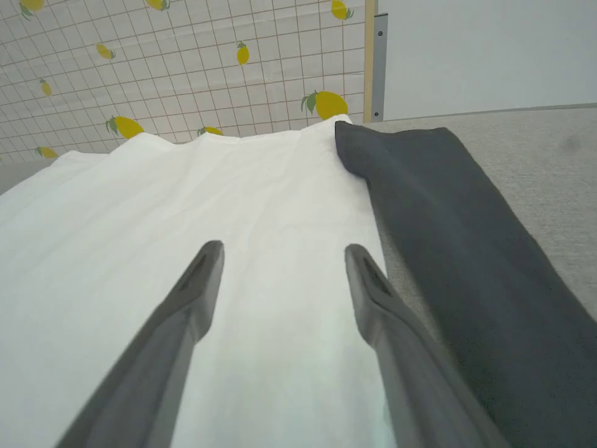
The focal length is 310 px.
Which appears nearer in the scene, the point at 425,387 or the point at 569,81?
the point at 425,387

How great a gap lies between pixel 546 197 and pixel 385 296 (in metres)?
0.165

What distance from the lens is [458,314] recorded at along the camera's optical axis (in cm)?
12.5

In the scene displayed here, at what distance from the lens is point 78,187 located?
0.840 ft

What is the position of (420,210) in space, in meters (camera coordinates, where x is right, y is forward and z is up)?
(0.065, 0.168, 0.007)

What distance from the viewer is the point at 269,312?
0.140 m

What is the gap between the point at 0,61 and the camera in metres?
0.742

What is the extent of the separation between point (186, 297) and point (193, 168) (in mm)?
208

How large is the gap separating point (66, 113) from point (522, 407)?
3.703ft

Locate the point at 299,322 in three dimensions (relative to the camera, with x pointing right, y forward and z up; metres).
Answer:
(0.000, 0.135, -0.043)

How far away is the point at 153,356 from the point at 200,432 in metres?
0.067

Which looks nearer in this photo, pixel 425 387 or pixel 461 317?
pixel 425 387

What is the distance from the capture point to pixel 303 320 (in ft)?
0.445

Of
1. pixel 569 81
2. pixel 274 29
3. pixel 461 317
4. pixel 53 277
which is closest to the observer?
pixel 461 317

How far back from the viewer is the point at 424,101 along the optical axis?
0.925 m

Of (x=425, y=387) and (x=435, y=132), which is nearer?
(x=425, y=387)

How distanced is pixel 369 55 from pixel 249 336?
737mm

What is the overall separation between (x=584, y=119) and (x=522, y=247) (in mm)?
227

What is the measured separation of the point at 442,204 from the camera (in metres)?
0.180

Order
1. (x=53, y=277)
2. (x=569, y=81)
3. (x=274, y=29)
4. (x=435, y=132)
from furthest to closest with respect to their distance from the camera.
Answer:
1. (x=569, y=81)
2. (x=274, y=29)
3. (x=435, y=132)
4. (x=53, y=277)

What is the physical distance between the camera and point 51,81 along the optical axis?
778 millimetres

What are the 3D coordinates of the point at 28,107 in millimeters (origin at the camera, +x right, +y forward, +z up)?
(-814, 833, 352)

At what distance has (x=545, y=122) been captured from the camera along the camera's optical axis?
0.936 feet
